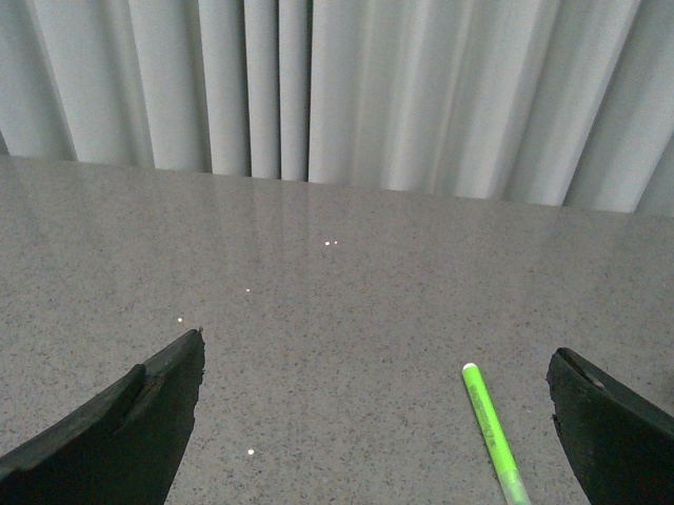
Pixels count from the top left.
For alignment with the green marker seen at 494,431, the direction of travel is right.
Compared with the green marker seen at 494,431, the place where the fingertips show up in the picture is higher.
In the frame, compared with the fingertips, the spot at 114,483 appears lower.
